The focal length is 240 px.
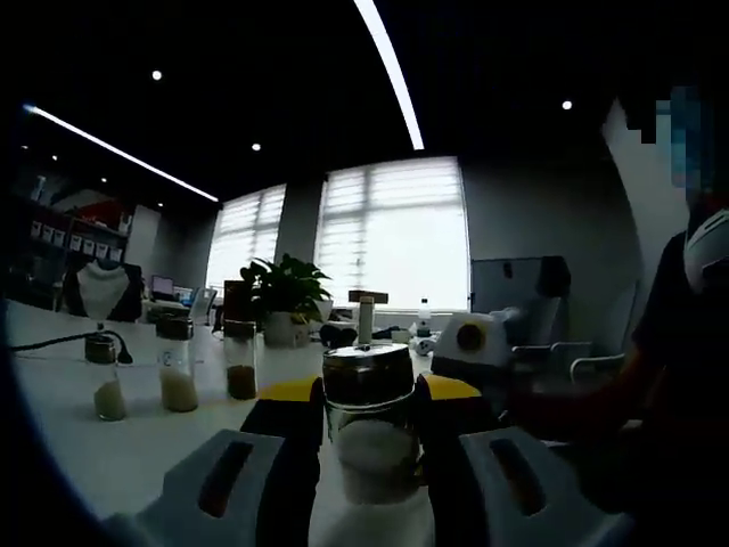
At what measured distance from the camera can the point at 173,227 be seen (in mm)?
3729

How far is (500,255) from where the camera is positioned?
80.76 inches

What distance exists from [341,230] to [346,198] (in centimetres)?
41.7

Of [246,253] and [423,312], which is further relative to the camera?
[246,253]

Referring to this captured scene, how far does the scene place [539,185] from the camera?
6.514 feet

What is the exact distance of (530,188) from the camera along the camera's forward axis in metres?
2.02

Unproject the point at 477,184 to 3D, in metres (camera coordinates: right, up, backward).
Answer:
(1.123, 0.933, -2.254)

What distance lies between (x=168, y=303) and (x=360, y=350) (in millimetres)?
3113

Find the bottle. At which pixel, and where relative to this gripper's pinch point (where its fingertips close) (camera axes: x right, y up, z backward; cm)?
(367, 424), offset (0.0, -1.6, 3.4)

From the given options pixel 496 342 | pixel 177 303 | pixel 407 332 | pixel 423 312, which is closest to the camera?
pixel 496 342

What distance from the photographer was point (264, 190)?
3.37m

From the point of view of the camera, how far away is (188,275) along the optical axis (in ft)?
11.82

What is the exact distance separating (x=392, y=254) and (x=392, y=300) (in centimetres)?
47.4

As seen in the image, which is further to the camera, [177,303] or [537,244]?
[177,303]

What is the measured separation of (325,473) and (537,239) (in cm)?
247.6

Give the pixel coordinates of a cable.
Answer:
[52,342]

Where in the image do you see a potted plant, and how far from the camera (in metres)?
(279, 299), 0.894 metres

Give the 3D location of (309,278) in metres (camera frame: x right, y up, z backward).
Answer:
(-0.256, -0.028, -0.953)

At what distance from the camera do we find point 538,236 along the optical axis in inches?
75.95

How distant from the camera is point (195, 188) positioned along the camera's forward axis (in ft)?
9.10
